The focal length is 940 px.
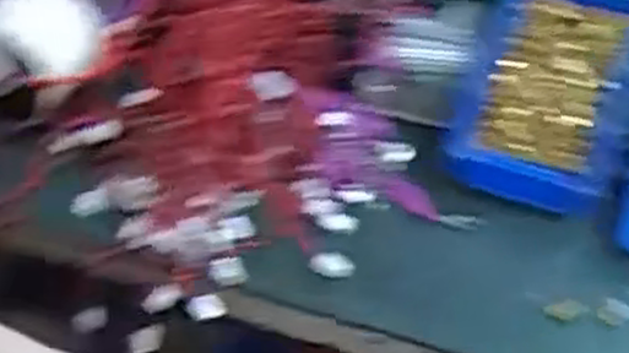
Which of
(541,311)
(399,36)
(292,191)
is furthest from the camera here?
(399,36)

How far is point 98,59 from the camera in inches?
29.52

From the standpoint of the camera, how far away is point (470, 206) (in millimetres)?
610

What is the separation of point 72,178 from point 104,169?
0.072 feet

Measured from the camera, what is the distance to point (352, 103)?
0.678 meters

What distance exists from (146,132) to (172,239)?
9.0cm

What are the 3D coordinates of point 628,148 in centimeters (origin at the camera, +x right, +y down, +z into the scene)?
(19.5, -1.7, 56.7)

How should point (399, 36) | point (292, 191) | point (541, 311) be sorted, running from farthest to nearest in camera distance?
point (399, 36) > point (292, 191) > point (541, 311)

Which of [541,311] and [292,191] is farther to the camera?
[292,191]

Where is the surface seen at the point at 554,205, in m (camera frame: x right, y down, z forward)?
(0.154, 0.019, 0.590)

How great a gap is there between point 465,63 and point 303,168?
0.501 ft

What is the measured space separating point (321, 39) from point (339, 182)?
4.64 inches

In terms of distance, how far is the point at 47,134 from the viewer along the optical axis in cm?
66.7

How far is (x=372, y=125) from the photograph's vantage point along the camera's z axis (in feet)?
2.180

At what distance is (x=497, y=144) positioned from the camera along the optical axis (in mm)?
595

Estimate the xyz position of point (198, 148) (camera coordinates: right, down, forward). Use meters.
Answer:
(-0.075, -0.018, 0.635)

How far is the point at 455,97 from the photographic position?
66.8cm

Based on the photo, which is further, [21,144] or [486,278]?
[21,144]

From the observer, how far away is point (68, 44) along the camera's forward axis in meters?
0.739

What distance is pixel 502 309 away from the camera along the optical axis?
1.840ft

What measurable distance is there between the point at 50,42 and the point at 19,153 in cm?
10.7

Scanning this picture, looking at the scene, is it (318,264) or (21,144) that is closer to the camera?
(318,264)

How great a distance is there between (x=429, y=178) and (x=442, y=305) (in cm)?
9.8
